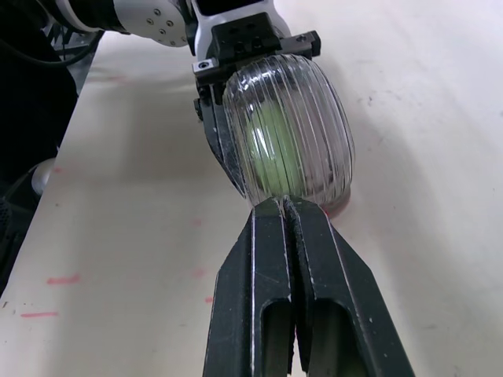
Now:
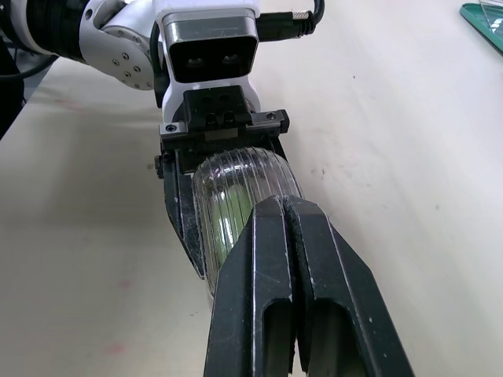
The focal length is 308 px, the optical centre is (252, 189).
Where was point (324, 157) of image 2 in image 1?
[370, 85]
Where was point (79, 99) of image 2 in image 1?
[128, 72]
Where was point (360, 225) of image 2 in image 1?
[415, 144]
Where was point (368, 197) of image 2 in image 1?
[422, 117]
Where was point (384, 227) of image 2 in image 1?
[442, 143]
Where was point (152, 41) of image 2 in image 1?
out of view
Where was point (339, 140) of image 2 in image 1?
[384, 66]
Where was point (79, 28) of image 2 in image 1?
out of view
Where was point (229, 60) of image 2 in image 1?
out of view
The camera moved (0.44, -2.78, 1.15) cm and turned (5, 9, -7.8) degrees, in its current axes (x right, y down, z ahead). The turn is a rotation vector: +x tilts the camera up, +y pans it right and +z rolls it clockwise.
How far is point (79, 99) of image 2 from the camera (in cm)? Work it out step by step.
In image 1: (128, 72)
Lens distortion: small
With the camera's turn undone = (128, 72) rotated by (-5, -9, 7.8) degrees = (89, 75)
Parallax in y = 75 - 99 = -24 px
Pixels from centre = 75 - 189 = -114 px
Depth = (focal length × move down - pixels from centre × move ahead) / parallax = (308 × (-2.78) - (-114) × 1.15) / (-24) = (-856.24 - (-131.1)) / (-24) = -725.14 / (-24) = 30.2 cm
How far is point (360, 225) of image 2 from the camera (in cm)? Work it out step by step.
In image 1: (415, 144)
Lens distortion: small
With the camera's turn undone = (415, 144) rotated by (-5, -9, 7.8) degrees = (359, 191)
Parallax in y = 191 - 225 = -34 px
Pixels from centre = 191 - 189 = 2 px
Depth = (focal length × move down - pixels from centre × move ahead) / parallax = (308 × (-2.78) - 2 × 1.15) / (-34) = (-856.24 - 2.3) / (-34) = -858.54 / (-34) = 25.3 cm
